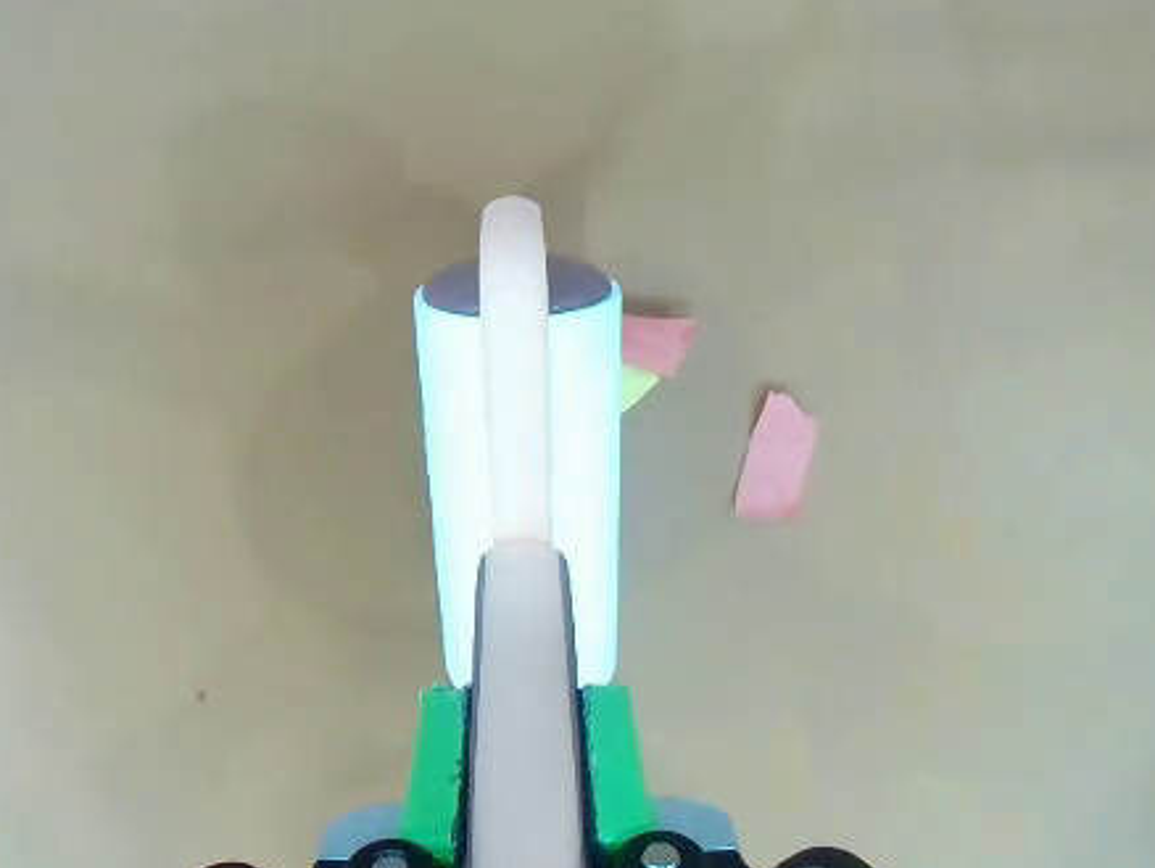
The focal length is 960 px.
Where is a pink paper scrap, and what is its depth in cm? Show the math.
Location: (779, 457)
Opposite edges: (763, 518), (793, 397)
Apparent span = √((793 - 763)² + (518 - 397)²) = 125 px
Real span ≈ 3.6 cm
Depth = focal length × real span / apparent span = 960 × 3.6 / 125 = 27.6 cm
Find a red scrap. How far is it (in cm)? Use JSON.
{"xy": [655, 341], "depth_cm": 24.5}
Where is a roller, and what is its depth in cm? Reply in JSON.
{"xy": [518, 449], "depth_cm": 16.4}
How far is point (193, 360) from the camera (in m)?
0.231
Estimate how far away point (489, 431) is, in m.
0.168
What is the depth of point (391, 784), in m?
0.294
